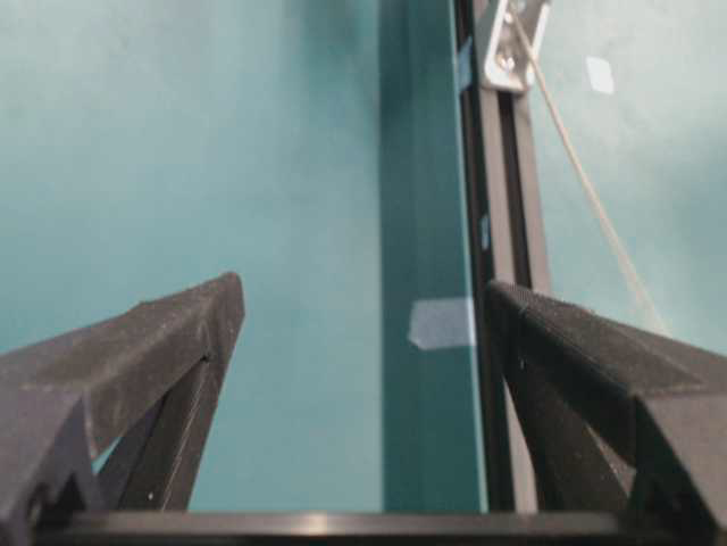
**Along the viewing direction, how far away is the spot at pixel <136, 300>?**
approximately 23.2 cm

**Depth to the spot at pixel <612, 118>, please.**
approximately 32.1 cm

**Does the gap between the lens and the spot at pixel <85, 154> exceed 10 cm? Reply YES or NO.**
YES

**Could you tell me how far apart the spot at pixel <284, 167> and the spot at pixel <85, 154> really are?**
approximately 6.9 cm

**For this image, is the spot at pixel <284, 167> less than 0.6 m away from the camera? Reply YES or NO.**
YES

